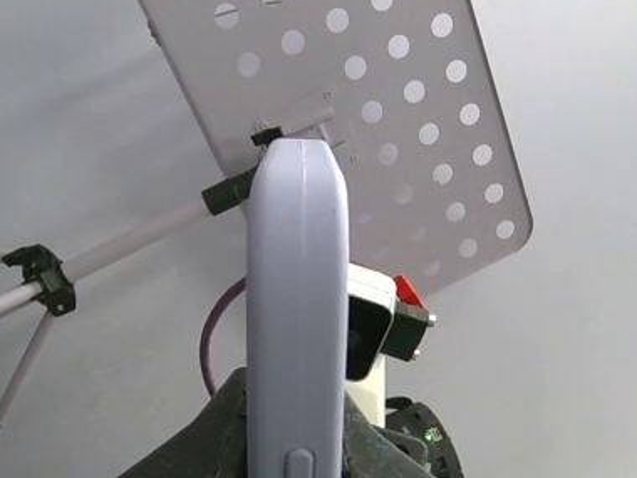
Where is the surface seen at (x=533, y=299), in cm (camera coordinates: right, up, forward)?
(25.8, -7.3, 79.3)

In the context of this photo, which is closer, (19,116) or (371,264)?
(371,264)

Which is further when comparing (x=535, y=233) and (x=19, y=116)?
(x=535, y=233)

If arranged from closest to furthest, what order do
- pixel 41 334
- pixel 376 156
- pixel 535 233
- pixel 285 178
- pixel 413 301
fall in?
pixel 285 178 → pixel 413 301 → pixel 41 334 → pixel 376 156 → pixel 535 233

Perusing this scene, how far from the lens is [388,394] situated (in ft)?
2.566

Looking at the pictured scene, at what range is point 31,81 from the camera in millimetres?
738

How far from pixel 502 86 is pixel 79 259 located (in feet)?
1.638

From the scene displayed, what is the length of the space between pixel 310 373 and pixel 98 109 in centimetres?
72.6

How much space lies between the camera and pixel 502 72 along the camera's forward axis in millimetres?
767

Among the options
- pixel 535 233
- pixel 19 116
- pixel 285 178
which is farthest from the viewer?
pixel 535 233

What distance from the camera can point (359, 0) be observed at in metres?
0.589

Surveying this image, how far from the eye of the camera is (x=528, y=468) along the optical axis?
808 mm

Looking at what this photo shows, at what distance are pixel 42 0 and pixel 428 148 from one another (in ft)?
1.487

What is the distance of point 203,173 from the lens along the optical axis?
0.755 metres

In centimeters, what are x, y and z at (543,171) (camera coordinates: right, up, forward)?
(26.1, 7.6, 78.1)

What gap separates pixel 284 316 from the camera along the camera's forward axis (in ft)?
0.257

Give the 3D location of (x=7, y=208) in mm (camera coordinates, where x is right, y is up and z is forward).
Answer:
(-353, 34, 739)

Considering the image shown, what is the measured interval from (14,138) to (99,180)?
0.344ft

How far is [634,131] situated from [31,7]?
697 millimetres

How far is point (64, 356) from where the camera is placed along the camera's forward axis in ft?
2.419

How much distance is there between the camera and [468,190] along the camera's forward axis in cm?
66.9

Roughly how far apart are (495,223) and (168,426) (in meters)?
0.435

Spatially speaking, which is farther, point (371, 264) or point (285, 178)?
point (371, 264)
